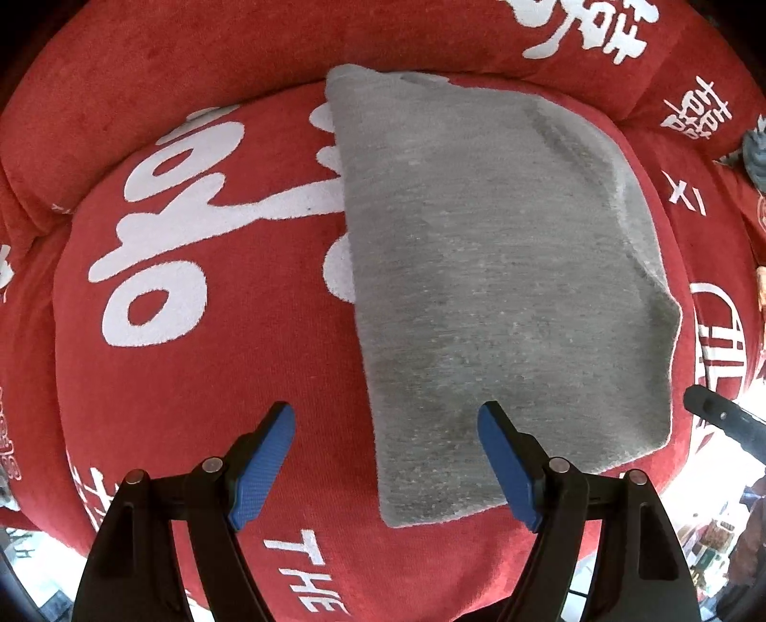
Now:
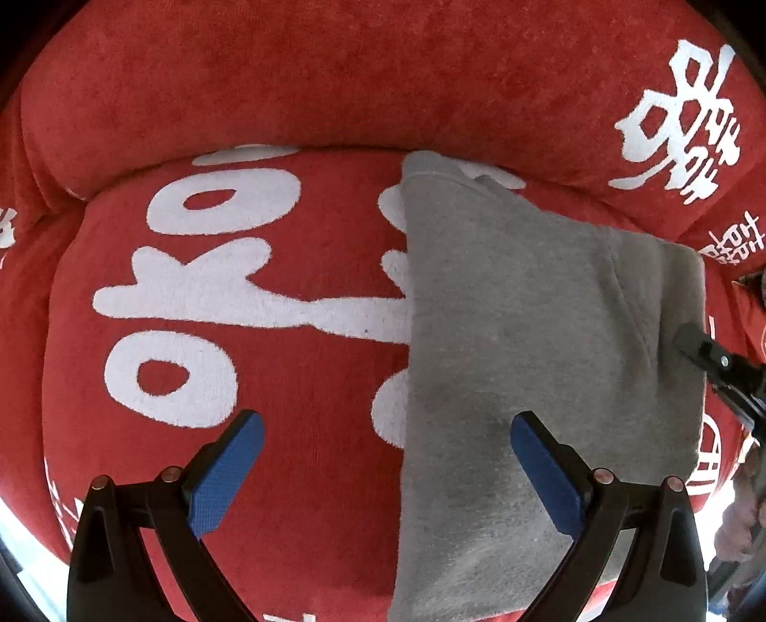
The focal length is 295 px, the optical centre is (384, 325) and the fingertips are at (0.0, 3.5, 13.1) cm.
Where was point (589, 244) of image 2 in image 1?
[519, 103]
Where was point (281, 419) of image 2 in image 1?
[245, 303]
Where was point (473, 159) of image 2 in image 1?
[390, 69]
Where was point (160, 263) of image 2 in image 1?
[139, 221]
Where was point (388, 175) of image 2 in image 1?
[316, 98]
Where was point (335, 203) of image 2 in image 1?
[273, 129]
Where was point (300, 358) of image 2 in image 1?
[256, 248]
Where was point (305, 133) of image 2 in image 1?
[237, 86]
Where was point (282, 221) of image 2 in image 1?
[232, 155]
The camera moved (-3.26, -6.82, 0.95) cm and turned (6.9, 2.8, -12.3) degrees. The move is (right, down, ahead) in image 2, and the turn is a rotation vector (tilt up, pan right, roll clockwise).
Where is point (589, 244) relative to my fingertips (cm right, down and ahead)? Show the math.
Same point in image 1: (519, 103)
Lens distortion: large, but it has little effect on this depth
With the camera's turn undone = (519, 103) rotated by (-6.9, -2.8, 12.3) degrees = (529, 186)
Parallax in x = 529 - 589 = -60 px
Pixels from centre = 529 - 384 = 145 px
Depth = (focal length * move right - pixels from centre * move ahead) / parallax = (295 * (-3.26) - 145 * 0.95) / (-60) = (-961.7 - 137.75) / (-60) = -1099.45 / (-60) = 18.3 cm
Right of the camera ≈ 16.0 cm
Down from the camera ≈ -6.3 cm
From the fingertips = (right, down, depth) - fingertips = (16.0, -6.3, 18.3) - (0.0, 3.5, 13.1) = (16.0, -9.8, 5.2) cm
Is that point where the fingertips would close? no
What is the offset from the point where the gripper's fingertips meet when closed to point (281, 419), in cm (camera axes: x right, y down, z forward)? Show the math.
Same point in image 1: (245, 303)
Lens distortion: too large to triangulate
Depth by eye ≈ 15.9 cm
Right of the camera ≈ -6.0 cm
Down from the camera ≈ 5.5 cm
From the fingertips = (right, down, depth) - fingertips = (-6.0, 5.5, 15.9) - (0.0, 3.5, 13.1) = (-6.0, 2.0, 2.8) cm
Is that point where the fingertips would close? no
